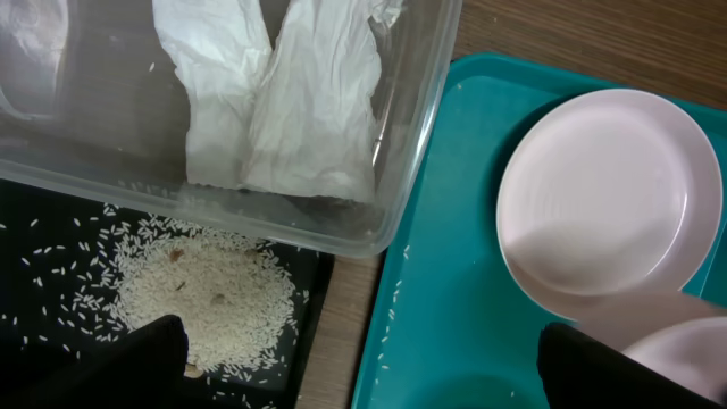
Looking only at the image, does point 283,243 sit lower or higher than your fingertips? Higher.
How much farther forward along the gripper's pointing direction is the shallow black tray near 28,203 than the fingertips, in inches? 7.0 inches.
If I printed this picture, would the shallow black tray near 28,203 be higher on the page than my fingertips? Yes.
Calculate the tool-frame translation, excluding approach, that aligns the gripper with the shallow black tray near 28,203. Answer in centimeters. 25.5 centimeters left, then 4.9 centimeters down.
